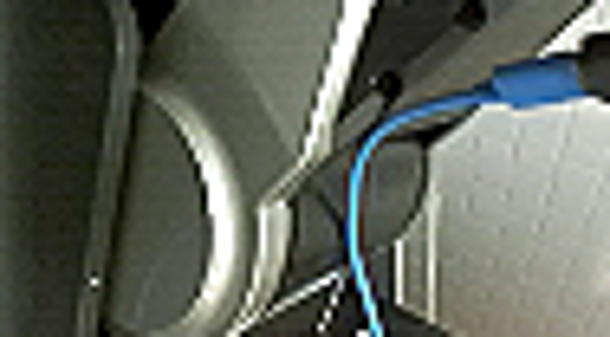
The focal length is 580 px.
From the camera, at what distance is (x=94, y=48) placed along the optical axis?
19.4 cm

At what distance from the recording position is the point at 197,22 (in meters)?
0.20

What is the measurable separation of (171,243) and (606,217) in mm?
1229

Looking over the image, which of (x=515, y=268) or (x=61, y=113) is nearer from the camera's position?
(x=61, y=113)

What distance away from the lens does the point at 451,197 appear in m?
1.51

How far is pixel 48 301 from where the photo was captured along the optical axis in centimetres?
22.0

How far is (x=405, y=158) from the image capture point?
0.981ft

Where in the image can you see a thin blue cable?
(353,230)

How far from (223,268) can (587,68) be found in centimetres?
12.3

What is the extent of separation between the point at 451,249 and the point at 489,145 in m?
0.44

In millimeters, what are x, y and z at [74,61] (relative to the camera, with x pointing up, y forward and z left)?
(38, 195, 81)

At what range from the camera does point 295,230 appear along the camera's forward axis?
0.713 ft

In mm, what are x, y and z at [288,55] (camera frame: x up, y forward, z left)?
(37, 193, 6)

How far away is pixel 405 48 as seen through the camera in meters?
0.19

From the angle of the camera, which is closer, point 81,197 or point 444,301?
point 81,197

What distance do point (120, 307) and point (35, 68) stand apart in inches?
3.95

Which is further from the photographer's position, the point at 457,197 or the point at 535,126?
the point at 457,197

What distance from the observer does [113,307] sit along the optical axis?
0.750ft
